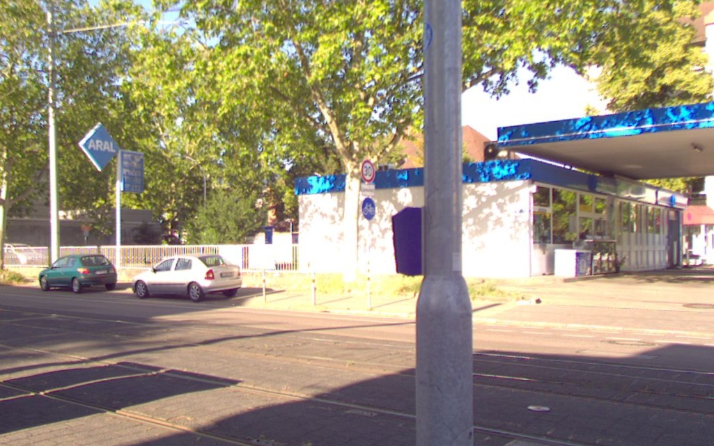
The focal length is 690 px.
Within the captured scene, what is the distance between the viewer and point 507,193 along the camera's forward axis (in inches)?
951

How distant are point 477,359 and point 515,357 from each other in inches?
19.1

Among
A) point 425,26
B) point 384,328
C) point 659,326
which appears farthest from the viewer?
point 659,326

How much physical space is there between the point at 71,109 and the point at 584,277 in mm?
22824

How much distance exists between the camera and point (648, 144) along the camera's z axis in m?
24.6

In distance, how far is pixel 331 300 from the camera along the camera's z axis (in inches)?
792

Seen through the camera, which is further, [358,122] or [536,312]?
[358,122]

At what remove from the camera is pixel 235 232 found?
1242 inches

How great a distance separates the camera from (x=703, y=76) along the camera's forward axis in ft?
174

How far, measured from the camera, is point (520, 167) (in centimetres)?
2383

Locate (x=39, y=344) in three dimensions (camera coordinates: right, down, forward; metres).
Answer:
(-4.61, 1.71, 9.55)

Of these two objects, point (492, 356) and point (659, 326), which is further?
point (659, 326)

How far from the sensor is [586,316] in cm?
1592

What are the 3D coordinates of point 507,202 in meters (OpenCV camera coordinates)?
(4.92, -0.66, 24.18)

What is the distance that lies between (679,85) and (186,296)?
141ft

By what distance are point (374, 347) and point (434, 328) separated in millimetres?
4147

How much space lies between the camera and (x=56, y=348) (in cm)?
916

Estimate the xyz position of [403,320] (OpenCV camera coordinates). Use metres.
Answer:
(1.01, 2.14, 15.93)

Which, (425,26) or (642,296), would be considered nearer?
(425,26)

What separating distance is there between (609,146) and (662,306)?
8.68 m

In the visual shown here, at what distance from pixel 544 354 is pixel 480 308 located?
8.29 m

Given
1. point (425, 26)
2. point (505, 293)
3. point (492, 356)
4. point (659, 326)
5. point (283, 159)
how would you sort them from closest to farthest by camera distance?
point (425, 26) < point (492, 356) < point (659, 326) < point (505, 293) < point (283, 159)

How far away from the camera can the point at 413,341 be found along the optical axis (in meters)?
10.4
